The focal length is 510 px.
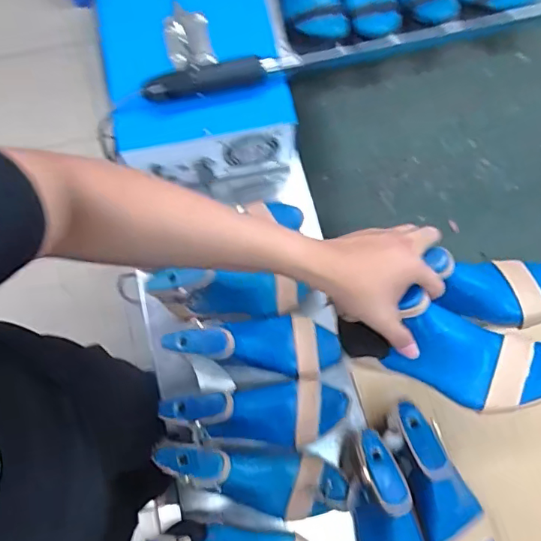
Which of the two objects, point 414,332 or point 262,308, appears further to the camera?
point 262,308

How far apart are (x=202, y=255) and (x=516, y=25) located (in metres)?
0.845

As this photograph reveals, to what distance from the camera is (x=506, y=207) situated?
2.882 feet

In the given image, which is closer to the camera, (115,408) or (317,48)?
(115,408)

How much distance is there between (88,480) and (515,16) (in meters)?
1.089

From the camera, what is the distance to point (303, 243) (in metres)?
0.475

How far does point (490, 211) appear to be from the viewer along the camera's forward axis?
0.882 meters

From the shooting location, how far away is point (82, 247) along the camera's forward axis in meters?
0.447

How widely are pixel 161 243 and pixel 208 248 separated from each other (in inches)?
1.65

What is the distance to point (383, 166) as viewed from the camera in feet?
2.960

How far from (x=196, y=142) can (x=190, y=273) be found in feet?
0.640

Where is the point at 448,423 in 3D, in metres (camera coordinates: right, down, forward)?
(0.266, 0.229, 0.747)

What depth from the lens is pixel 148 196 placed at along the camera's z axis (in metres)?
0.427

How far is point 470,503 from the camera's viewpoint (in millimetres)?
640

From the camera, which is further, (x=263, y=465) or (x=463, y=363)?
(x=263, y=465)

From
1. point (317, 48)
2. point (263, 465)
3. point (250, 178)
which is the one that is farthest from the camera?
point (317, 48)

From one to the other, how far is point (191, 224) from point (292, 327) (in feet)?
1.091

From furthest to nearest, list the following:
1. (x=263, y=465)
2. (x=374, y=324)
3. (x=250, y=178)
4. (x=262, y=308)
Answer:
(x=250, y=178) → (x=262, y=308) → (x=263, y=465) → (x=374, y=324)

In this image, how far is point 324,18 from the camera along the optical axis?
910 mm

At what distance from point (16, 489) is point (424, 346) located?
1.881ft

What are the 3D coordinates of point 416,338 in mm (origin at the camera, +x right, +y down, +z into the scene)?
(151, 71, 519)

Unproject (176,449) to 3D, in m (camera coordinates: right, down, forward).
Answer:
(-0.118, 0.225, 0.628)

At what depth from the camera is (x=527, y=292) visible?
57.4cm
